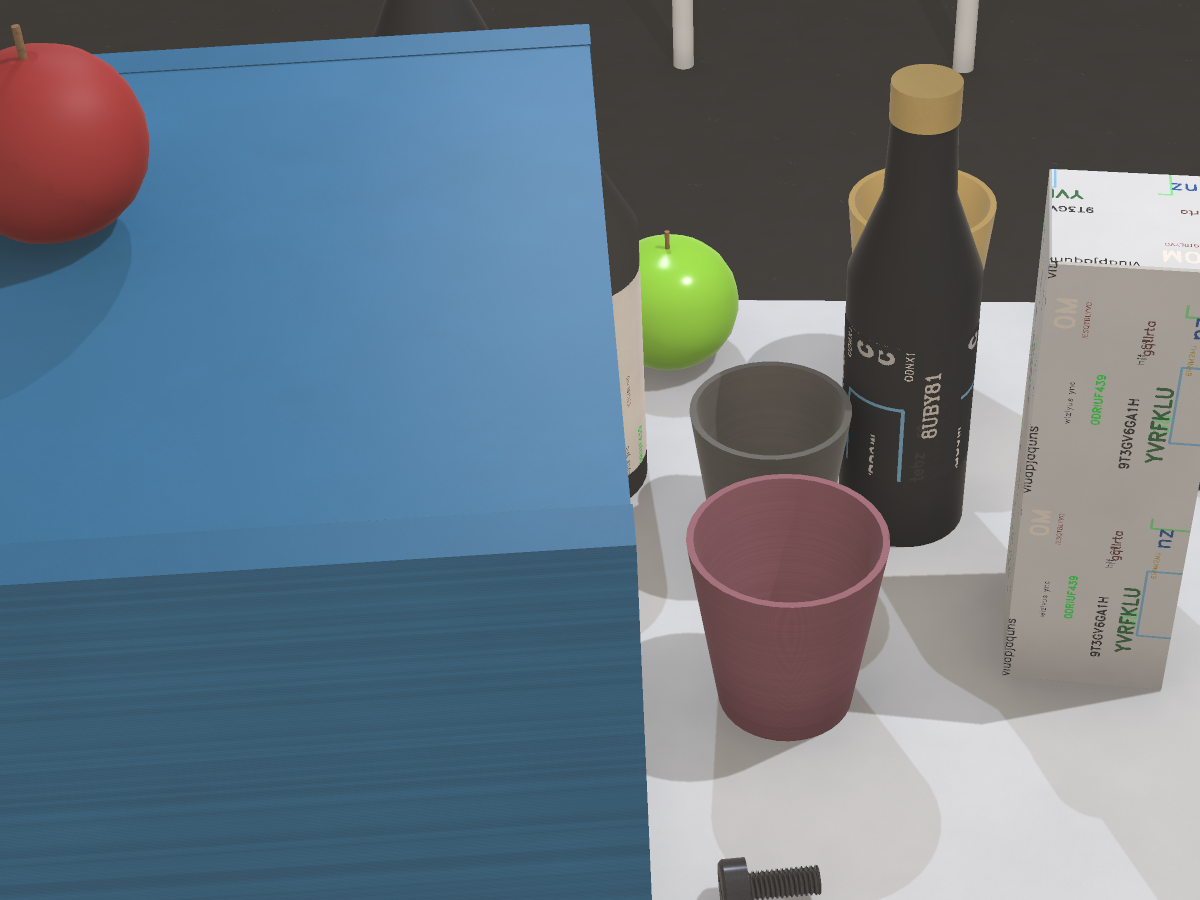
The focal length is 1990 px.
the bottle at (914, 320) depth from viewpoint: 86.5 centimeters
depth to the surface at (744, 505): 85.3 centimeters
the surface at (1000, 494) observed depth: 97.4 centimeters
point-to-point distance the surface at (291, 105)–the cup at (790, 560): 32.0 centimeters
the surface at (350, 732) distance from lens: 52.0 centimeters
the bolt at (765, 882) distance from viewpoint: 77.3 centimeters
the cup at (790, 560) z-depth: 87.0 centimeters
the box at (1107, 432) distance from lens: 78.5 centimeters
